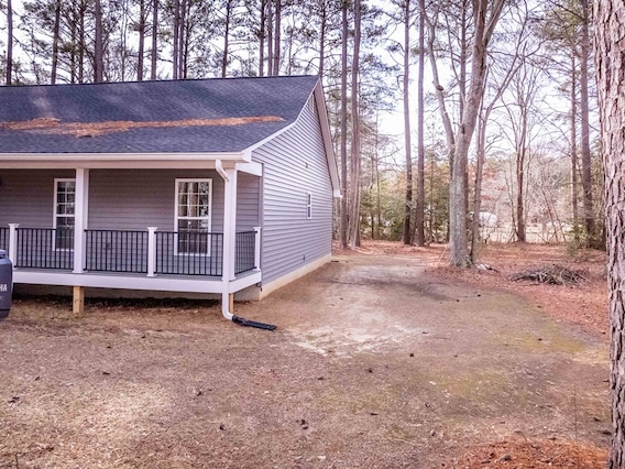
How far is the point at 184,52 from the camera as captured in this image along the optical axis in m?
22.9

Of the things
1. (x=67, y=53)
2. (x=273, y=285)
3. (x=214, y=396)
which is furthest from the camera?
(x=67, y=53)

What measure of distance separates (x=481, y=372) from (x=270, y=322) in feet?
11.7

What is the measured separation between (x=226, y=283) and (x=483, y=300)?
5406 mm

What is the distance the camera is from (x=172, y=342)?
6.26 m

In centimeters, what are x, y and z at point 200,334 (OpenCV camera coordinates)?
(-165, 147, 680)

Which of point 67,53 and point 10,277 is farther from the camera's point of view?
point 67,53

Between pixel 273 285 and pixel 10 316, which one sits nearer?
pixel 10 316

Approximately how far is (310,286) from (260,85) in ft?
18.1

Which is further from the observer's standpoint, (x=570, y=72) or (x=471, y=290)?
(x=570, y=72)

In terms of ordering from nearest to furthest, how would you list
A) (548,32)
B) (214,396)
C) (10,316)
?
1. (214,396)
2. (10,316)
3. (548,32)

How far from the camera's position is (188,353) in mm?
5747

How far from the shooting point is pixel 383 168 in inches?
1202

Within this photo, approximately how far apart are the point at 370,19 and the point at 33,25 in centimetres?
1517

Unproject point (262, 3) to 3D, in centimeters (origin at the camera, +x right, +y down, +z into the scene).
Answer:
(-234, -1076, 2153)

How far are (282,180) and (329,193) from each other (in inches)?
246

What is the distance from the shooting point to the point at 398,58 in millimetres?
22688

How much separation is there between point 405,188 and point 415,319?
63.9 ft

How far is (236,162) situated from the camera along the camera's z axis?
7.53 meters

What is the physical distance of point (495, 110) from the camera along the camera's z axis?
78.5 feet

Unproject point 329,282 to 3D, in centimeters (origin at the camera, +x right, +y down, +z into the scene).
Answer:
(44, 124, 1191)

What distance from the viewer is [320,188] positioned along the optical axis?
50.5ft

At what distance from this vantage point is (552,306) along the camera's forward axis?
9026mm
